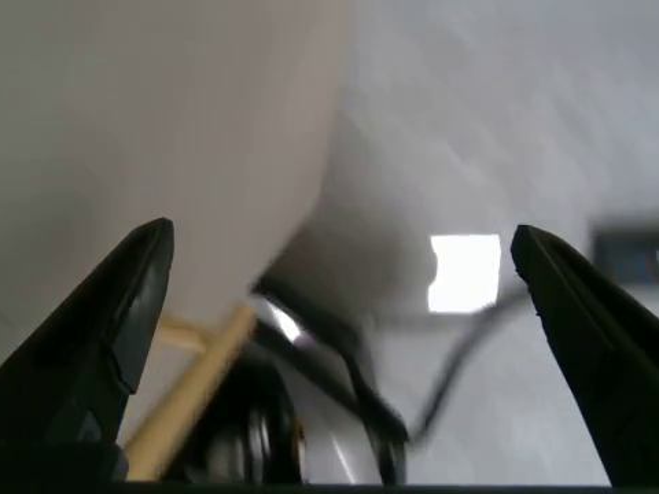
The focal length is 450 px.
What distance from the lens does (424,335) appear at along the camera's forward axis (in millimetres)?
901

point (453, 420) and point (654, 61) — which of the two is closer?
point (654, 61)

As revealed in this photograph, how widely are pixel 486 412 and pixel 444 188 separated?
1.650 feet

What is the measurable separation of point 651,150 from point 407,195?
0.389 meters

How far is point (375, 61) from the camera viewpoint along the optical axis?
71.3 centimetres

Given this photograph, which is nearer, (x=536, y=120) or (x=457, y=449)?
(x=536, y=120)

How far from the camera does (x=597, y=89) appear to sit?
707 mm

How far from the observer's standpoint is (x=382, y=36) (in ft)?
2.290

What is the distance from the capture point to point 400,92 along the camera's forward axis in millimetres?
730

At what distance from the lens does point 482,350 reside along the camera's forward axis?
90.2cm

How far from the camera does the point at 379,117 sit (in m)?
0.745

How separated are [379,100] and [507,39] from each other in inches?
8.26

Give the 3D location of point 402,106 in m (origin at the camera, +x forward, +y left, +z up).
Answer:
(0.737, -0.120, 0.230)

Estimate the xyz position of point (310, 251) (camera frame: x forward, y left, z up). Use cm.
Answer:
(85.4, 3.6, -0.9)

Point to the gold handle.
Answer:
(199, 371)

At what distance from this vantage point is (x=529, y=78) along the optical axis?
2.326 feet

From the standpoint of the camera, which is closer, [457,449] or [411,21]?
[411,21]

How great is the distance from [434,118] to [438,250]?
0.234 meters
